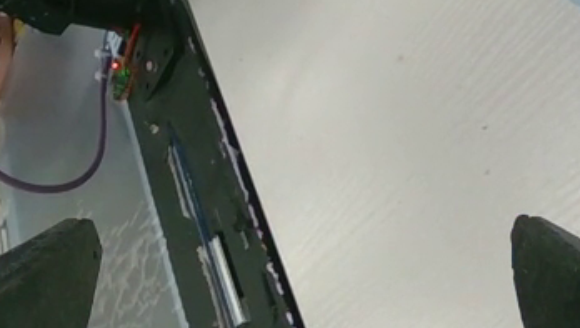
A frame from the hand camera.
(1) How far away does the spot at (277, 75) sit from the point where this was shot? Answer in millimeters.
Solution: 475 mm
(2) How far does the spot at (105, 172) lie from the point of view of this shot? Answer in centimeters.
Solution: 70.3 cm
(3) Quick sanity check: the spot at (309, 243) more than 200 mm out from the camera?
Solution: yes
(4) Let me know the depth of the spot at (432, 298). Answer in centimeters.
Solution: 35.0 cm
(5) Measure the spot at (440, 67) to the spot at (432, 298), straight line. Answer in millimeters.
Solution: 114 mm
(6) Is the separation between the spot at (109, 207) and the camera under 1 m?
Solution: yes
